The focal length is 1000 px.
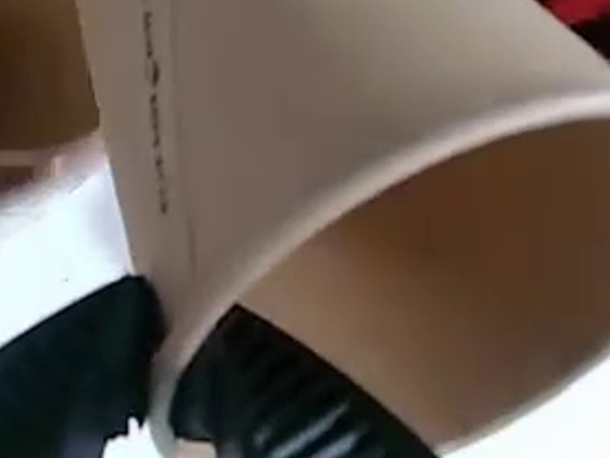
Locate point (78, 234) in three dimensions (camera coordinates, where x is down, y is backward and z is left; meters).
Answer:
(0.002, -0.379, 0.087)

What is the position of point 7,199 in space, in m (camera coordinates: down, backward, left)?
(-0.006, -0.207, 0.063)

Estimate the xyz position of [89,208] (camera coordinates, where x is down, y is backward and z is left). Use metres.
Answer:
(-0.008, -0.386, 0.084)

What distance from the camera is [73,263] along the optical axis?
1.225 feet

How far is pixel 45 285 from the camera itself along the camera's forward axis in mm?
363

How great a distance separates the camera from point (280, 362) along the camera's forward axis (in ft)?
0.379

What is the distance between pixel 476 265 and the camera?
17.2 centimetres

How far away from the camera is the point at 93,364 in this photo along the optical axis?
11.3 cm

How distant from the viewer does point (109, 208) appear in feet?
1.284

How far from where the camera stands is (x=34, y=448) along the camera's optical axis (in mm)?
99

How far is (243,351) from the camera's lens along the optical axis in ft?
0.385

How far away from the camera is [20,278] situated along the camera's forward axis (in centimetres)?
35.8
